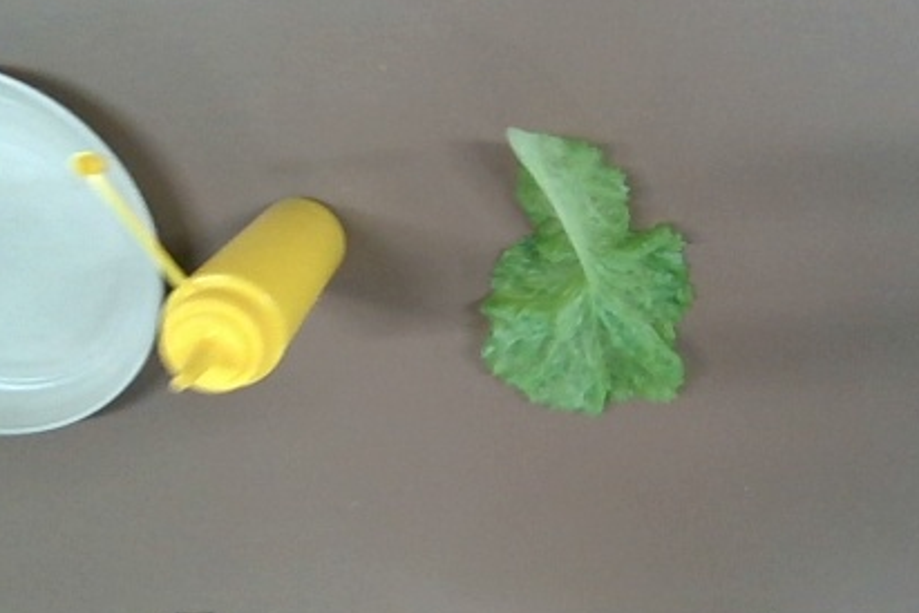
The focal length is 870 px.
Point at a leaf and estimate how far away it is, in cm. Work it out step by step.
Position in the image: (591, 294)
Opposite edges: (572, 408), (610, 165)
Size in the image = sqrt((610 - 572)^2 + (408 - 165)^2) = 246 px
Physical size ≈ 13.8 cm
Distance from the camera = focal length * physical size / size in the image = 870 * 13.8 / 246 = 48.8 cm
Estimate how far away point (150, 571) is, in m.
0.534
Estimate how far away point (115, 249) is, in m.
0.453
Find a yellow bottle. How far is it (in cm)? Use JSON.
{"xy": [233, 316], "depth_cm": 32.1}
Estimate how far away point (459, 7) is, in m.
0.422
